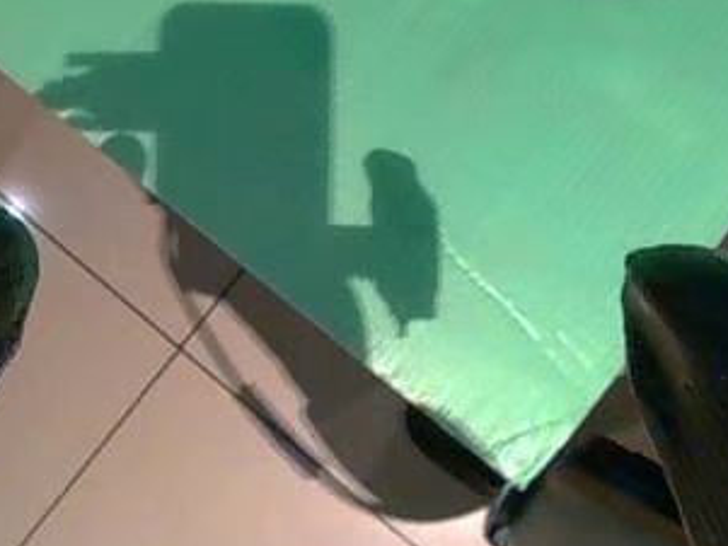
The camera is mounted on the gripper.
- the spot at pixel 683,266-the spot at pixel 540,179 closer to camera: The spot at pixel 683,266
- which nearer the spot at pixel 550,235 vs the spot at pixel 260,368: The spot at pixel 550,235
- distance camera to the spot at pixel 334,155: 11 in
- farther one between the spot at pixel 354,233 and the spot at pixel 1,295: The spot at pixel 354,233
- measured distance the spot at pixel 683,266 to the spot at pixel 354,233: 7 in
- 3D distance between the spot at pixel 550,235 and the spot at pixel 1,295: 8 in
